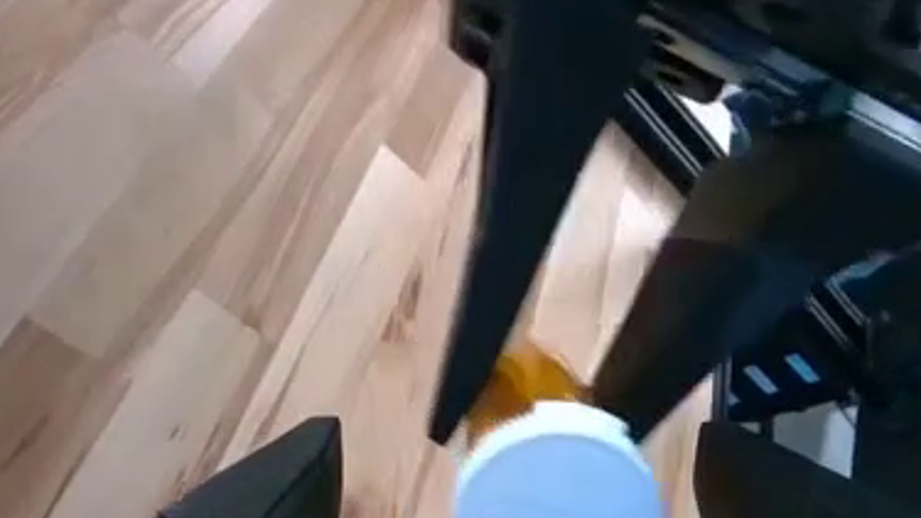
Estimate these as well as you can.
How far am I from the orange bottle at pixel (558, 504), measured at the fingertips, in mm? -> 7 mm
